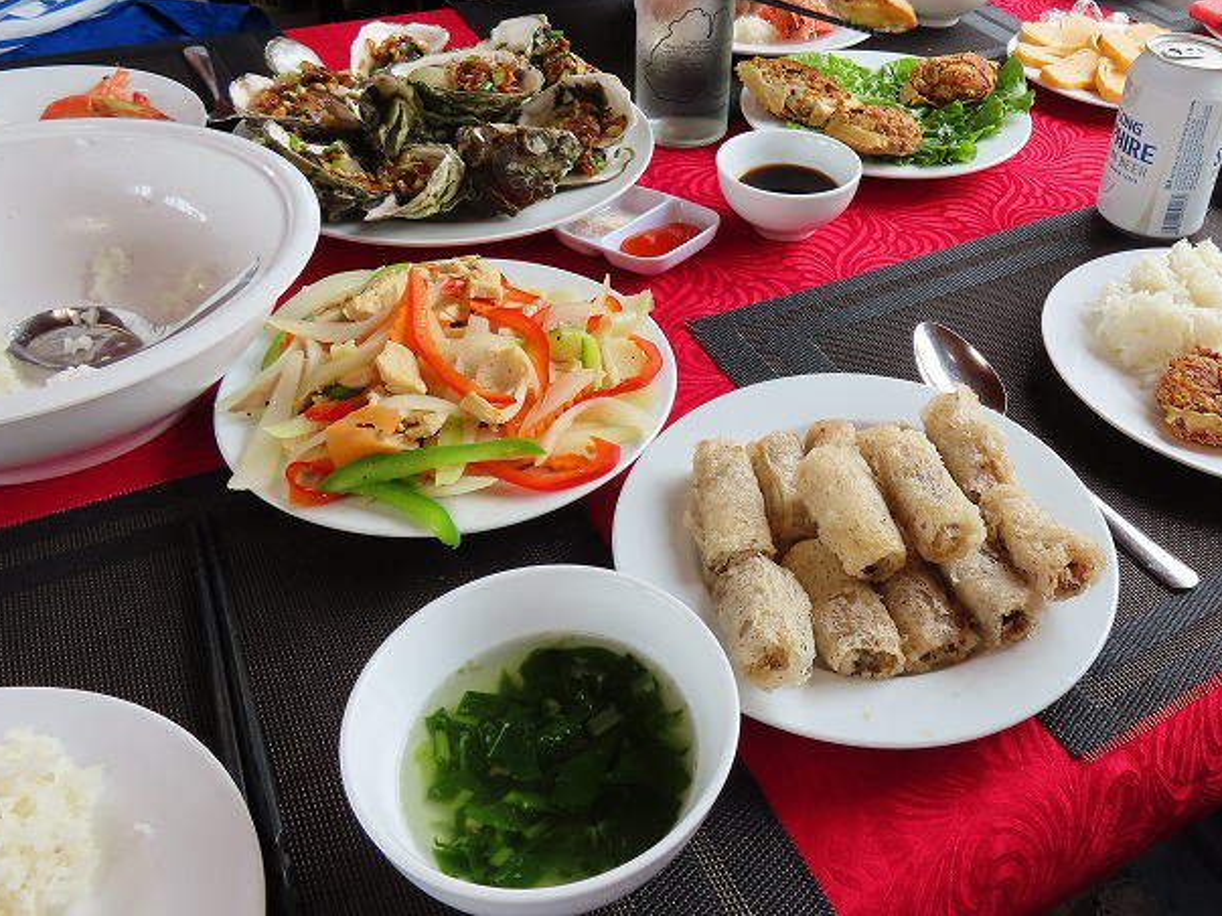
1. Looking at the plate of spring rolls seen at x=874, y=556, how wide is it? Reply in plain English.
Around 8.5 inches across.
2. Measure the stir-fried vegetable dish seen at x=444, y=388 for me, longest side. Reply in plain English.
It comes to about 8.2 inches.
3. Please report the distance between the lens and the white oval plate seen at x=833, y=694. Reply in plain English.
Estimated at 22.6 inches.
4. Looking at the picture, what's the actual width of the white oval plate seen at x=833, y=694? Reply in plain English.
8.1 inches wide.
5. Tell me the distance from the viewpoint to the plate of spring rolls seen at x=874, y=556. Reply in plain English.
It's 23.4 inches away.
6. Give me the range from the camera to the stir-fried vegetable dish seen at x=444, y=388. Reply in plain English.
Close to 26.6 inches.
